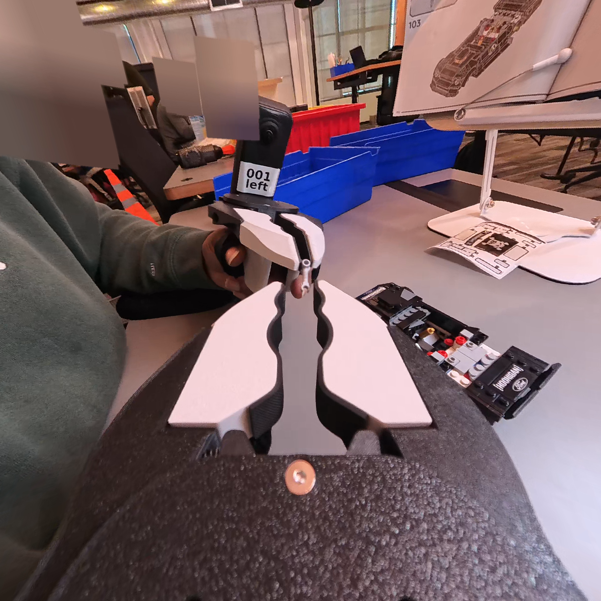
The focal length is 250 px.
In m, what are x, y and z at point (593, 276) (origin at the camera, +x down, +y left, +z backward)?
(-0.027, -0.324, -0.279)

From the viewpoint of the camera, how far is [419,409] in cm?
6.6

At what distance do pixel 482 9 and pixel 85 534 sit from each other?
490 mm

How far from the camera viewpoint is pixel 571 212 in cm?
40.3

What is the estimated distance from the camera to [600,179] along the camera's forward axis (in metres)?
2.091

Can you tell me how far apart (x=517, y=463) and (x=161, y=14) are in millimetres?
7802

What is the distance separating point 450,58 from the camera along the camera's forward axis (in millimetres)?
309

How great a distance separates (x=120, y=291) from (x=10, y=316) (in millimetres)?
188

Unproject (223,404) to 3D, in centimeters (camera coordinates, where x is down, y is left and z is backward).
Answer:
(2.8, 2.1, -6.8)

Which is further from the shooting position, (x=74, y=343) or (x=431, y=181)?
(x=431, y=181)

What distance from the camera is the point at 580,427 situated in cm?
17.2

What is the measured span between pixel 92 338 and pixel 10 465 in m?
0.113

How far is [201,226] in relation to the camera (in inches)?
23.69

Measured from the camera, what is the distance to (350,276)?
0.352 m

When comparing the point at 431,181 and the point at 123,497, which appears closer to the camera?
the point at 123,497

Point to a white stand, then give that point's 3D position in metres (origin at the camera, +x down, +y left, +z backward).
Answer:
[526, 118], at (-0.197, -0.244, -0.272)

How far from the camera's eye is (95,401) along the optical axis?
0.716 feet

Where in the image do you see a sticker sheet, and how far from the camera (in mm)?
(487, 247), 334 mm

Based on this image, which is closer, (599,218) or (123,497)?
(123,497)
